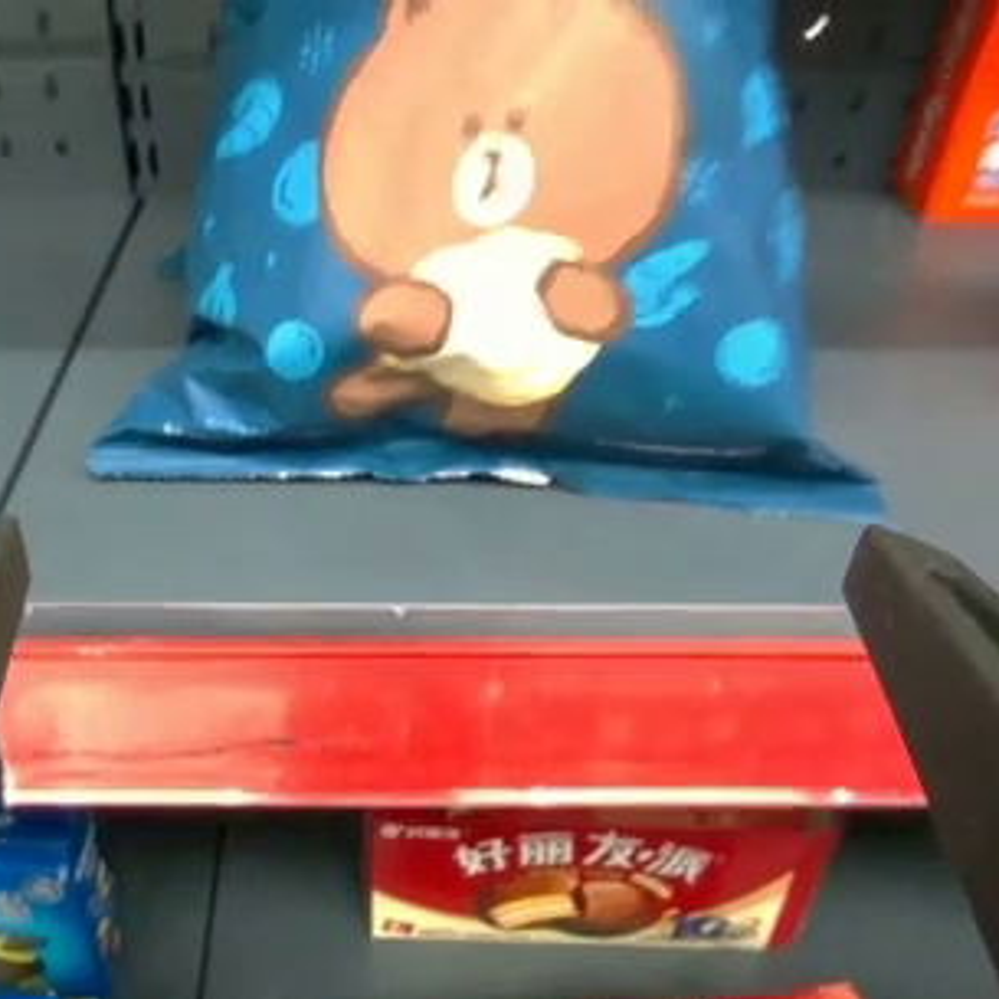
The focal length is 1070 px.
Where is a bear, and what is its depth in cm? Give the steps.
Pixel: (509, 116)
Edges: (325, 217), (666, 217)
Size in pixels = 666 − 325 = 341 px
Physical size ≈ 8.6 cm
Distance from the camera = focal length × physical size ÷ size in pixels = 1070 × 8.6 ÷ 341 = 27.0 cm
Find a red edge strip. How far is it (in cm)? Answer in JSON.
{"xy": [152, 722], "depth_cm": 26.4}
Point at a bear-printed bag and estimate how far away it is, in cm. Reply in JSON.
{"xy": [492, 250], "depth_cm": 27.4}
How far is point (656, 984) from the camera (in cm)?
63.9
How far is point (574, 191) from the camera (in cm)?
27.0
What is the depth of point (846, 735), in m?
0.26
